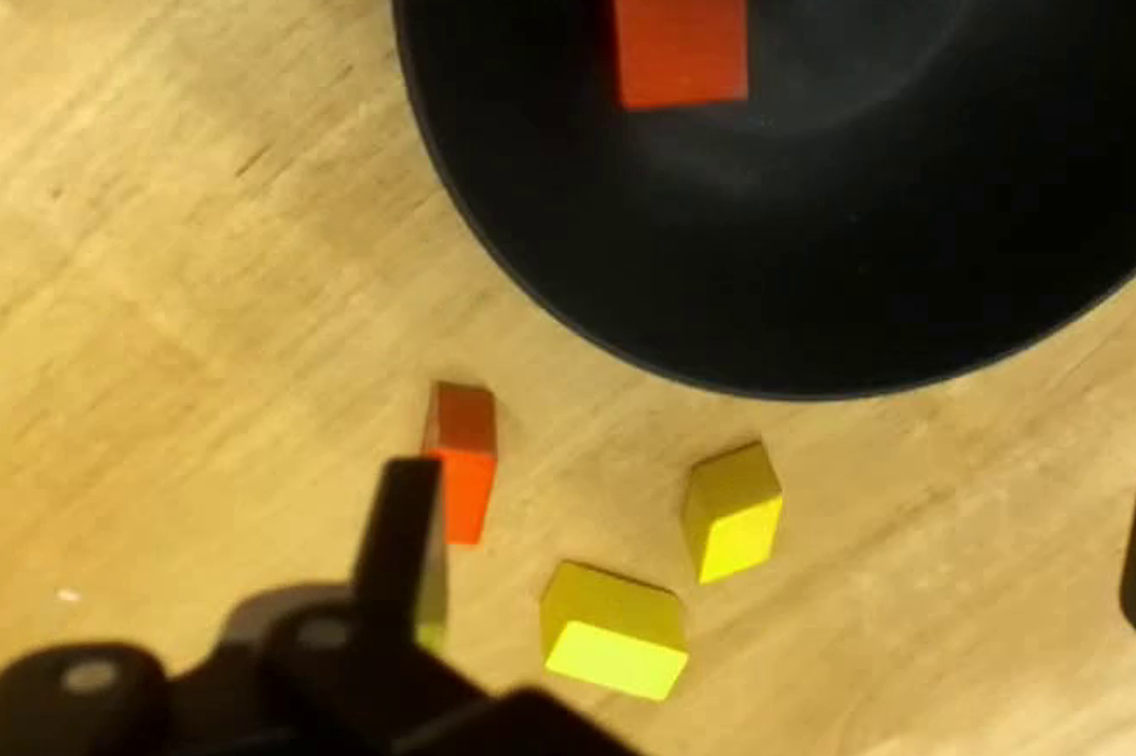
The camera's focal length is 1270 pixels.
the yellow block at 616,645 physical width: 4.3 cm.
depth to the yellow brick at 732,501: 33.5 cm.
